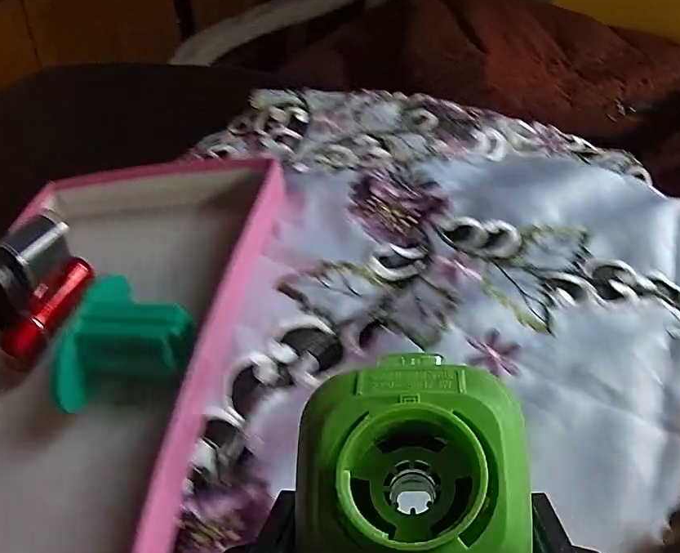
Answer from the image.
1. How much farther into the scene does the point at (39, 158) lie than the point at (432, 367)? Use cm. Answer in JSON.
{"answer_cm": 34.8}
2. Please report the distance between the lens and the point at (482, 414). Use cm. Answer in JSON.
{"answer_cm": 9.0}
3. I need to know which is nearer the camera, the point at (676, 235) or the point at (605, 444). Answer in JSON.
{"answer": "point at (605, 444)"}
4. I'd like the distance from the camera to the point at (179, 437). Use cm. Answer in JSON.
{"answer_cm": 17.7}
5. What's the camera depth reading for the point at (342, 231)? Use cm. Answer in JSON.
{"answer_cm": 28.8}
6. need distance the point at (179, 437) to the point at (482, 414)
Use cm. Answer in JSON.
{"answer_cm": 12.9}
